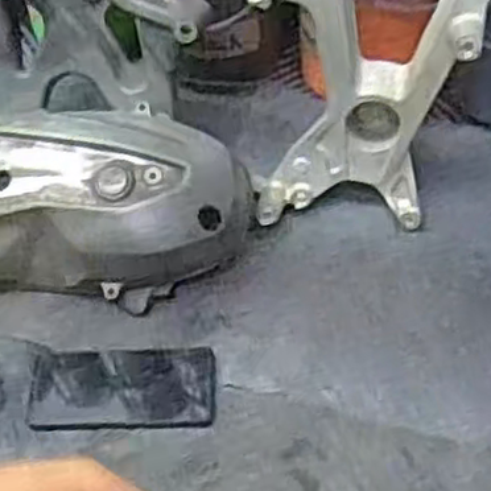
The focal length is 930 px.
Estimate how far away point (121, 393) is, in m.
0.843
